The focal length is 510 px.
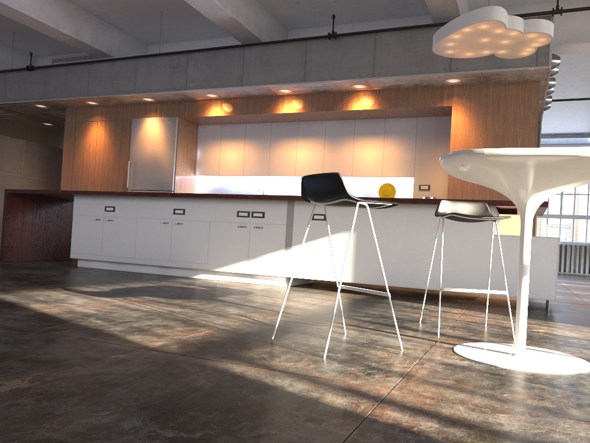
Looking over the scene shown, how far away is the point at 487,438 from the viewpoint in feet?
4.54

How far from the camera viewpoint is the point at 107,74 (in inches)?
335

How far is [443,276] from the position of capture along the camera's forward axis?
480cm

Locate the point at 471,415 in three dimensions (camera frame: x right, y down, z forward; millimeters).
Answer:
(475, 560, 1569)

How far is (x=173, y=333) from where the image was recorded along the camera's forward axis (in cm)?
258

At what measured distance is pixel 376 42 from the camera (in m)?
6.81

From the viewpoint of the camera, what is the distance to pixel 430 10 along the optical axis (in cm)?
638

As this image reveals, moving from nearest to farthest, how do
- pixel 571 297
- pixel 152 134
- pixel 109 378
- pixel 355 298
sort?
1. pixel 109 378
2. pixel 355 298
3. pixel 571 297
4. pixel 152 134

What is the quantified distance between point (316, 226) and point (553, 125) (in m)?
10.9

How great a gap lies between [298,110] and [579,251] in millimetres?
10349

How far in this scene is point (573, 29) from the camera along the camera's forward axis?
271 inches

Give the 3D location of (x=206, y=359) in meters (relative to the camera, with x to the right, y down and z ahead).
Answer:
(-0.45, 0.52, 2.08)

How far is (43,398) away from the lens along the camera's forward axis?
1497 mm

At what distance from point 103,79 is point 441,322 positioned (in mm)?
7430

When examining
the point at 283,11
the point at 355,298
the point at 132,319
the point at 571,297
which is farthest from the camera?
the point at 283,11

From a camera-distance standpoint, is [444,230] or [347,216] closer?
[444,230]

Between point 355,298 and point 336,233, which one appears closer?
point 355,298

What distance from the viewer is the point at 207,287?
16.1 ft

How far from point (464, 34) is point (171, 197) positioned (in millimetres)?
3610

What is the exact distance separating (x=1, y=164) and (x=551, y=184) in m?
10.1

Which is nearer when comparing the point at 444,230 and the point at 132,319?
the point at 132,319

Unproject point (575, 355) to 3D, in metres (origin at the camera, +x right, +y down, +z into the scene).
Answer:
(1.33, 0.63, 2.62)

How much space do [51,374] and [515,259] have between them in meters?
3.91
